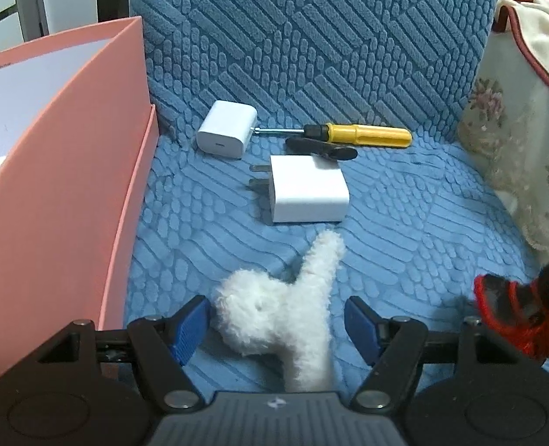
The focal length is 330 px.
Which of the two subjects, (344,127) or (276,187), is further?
(344,127)

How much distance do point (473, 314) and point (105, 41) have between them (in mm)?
345

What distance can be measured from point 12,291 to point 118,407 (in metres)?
0.05

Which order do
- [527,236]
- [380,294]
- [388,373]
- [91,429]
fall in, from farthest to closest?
[527,236] > [380,294] > [388,373] > [91,429]

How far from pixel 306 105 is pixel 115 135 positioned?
0.624ft

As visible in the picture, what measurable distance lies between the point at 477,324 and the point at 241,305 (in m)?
0.10

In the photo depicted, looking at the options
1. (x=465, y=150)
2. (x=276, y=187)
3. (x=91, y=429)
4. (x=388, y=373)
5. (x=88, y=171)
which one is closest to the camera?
(x=91, y=429)

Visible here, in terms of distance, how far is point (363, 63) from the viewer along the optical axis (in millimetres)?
281

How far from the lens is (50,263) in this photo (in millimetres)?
100

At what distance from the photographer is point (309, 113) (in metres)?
0.31

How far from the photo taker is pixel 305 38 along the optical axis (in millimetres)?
264

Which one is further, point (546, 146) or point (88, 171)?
point (546, 146)

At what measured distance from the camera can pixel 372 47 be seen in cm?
27.0

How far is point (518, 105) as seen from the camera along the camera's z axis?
0.26 metres

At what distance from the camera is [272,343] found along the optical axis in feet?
0.47

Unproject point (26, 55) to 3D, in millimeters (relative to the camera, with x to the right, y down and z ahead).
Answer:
(-220, -150, 200)

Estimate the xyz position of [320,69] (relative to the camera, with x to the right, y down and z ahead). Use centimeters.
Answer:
(4.3, -14.4, 28.4)

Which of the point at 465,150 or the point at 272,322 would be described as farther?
the point at 465,150

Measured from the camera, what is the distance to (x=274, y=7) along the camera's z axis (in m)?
0.24

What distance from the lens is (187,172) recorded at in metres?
0.27

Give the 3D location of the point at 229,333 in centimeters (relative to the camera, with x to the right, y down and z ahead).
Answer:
(-2.1, 5.2, 14.8)

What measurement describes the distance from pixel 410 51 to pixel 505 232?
0.20 meters

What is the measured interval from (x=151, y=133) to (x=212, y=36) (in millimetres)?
101
